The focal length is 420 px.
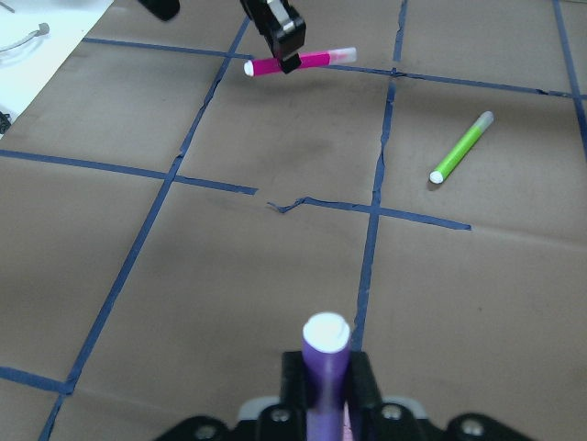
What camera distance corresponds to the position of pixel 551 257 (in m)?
0.427

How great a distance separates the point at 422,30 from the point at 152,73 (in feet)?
1.332

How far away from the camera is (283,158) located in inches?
20.04

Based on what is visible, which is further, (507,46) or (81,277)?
(507,46)

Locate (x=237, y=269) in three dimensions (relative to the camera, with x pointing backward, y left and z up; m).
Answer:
(-0.427, 0.061, -0.050)

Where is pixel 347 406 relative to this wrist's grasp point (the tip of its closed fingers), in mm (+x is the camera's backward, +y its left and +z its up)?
(8, -6, -8)

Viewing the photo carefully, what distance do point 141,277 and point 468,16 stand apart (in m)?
0.613

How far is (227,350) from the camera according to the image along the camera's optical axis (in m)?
0.382

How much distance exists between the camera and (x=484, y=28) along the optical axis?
25.42 inches

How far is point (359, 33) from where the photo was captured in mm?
644

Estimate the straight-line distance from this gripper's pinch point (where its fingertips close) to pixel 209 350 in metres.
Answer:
0.246

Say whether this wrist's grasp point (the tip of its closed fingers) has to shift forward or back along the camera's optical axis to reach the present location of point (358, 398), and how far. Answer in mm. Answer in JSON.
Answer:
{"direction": "back", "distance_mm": 34}

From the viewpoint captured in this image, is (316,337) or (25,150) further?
(25,150)

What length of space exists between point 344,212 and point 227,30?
378 millimetres

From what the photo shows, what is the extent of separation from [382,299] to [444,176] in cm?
16.5

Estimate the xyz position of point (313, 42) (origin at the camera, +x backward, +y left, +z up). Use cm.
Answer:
(-63.5, -2.4, 26.5)

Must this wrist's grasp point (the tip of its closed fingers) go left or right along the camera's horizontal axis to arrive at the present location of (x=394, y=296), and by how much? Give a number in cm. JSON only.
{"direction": "right", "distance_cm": 8.2}

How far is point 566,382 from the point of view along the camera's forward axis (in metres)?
0.360

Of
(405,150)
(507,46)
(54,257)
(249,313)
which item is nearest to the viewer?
(249,313)

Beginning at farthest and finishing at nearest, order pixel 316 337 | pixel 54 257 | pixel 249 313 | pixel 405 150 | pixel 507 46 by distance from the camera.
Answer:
pixel 507 46, pixel 405 150, pixel 54 257, pixel 249 313, pixel 316 337

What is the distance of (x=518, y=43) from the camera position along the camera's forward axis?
24.56 inches

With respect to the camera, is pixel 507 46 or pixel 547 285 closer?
pixel 547 285

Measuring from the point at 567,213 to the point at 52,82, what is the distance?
678 millimetres

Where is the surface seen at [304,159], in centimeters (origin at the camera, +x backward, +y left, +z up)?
(-50.7, -0.9, 7.3)

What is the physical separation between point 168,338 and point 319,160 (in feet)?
0.851

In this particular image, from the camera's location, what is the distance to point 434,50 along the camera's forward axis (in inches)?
24.35

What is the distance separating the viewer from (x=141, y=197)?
48.0 cm
